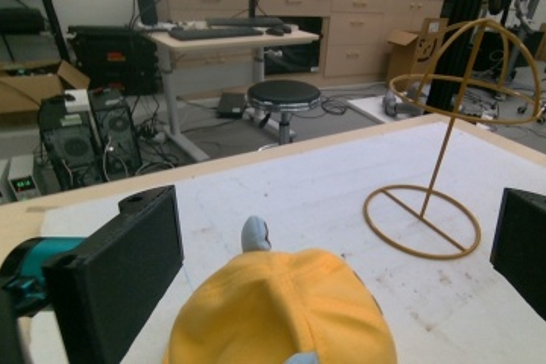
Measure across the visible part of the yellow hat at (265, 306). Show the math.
Real size: about 12.9 cm
Opposite edges: (184, 306), (378, 306)
Apparent size = 378 - 184 = 194 px
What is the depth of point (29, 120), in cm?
206.8
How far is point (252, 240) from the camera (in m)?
0.232
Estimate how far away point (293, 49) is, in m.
2.851
